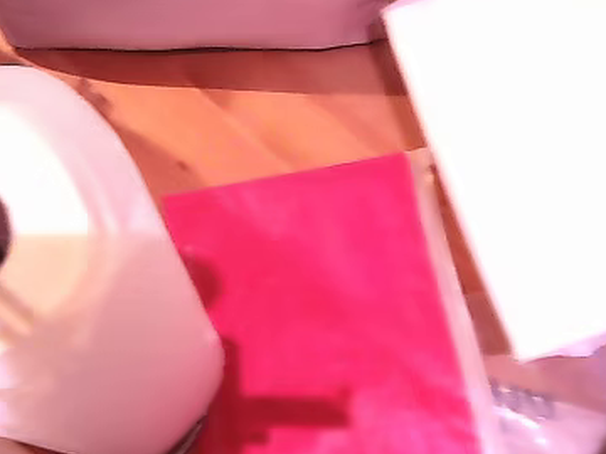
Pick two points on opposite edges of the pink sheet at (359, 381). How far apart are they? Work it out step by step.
Real size: about 14.8 cm
Opposite edges: (209, 417), (457, 358)
Size in the image = sqrt((457 - 209)^2 + (417 - 358)^2) = 255 px
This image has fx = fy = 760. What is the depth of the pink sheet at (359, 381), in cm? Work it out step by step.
Depth = focal length * real size / size in the image = 760 * 14.8 / 255 = 44.1 cm
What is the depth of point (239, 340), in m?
0.461
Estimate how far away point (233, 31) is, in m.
0.490
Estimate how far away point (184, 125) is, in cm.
50.7
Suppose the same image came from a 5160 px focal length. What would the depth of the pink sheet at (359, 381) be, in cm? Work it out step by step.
Depth = focal length * real size / size in the image = 5160 * 14.8 / 255 = 299.5 cm
